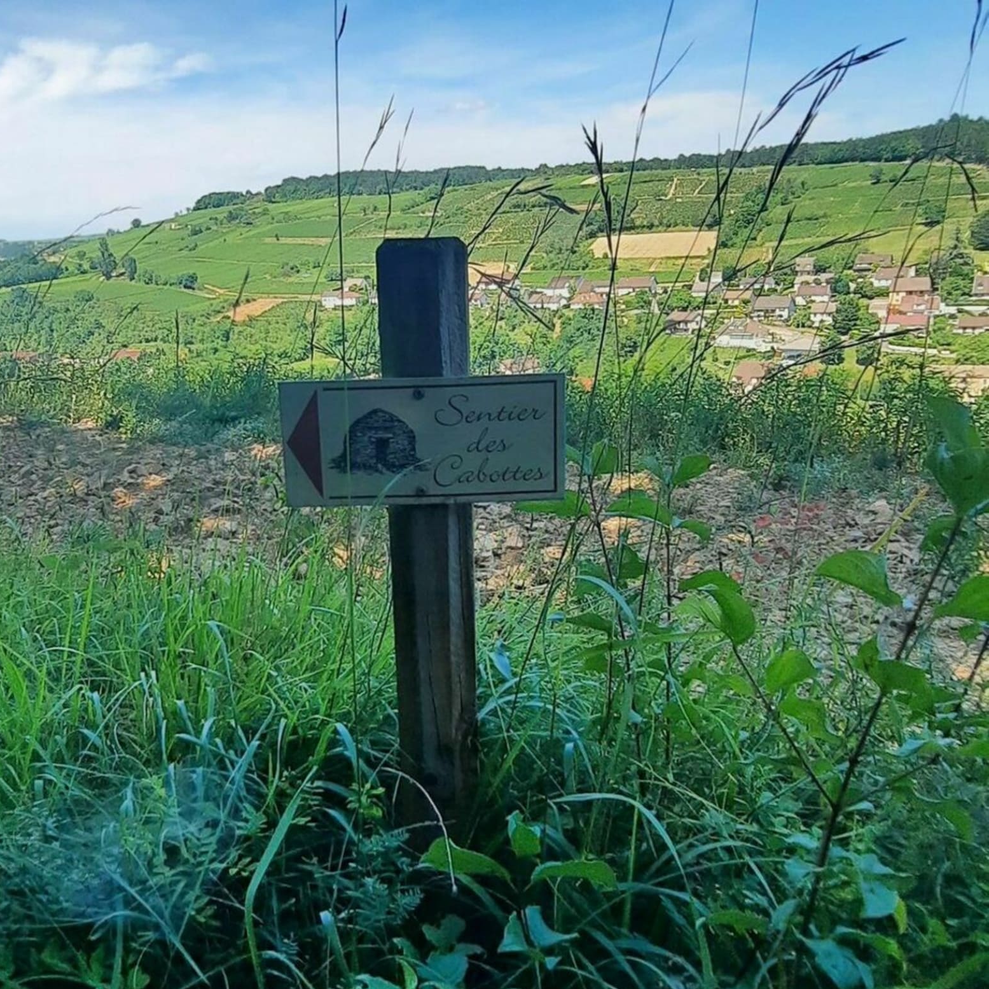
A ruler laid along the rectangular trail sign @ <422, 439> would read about 0.3 m.
